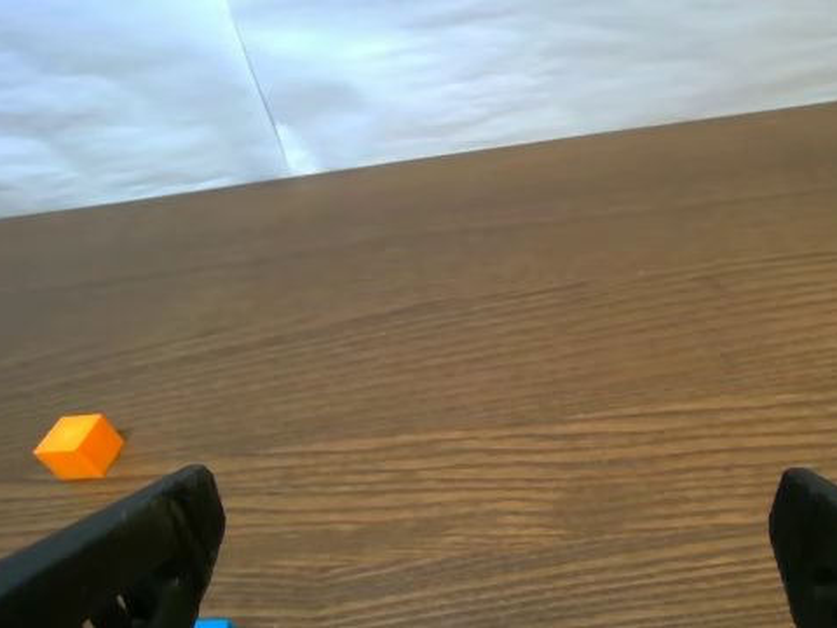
Operator: you're the gripper. is the orange cube at (81, 445) less than 20 centimeters from your fingertips?
A. No
B. Yes
Robot: A. No
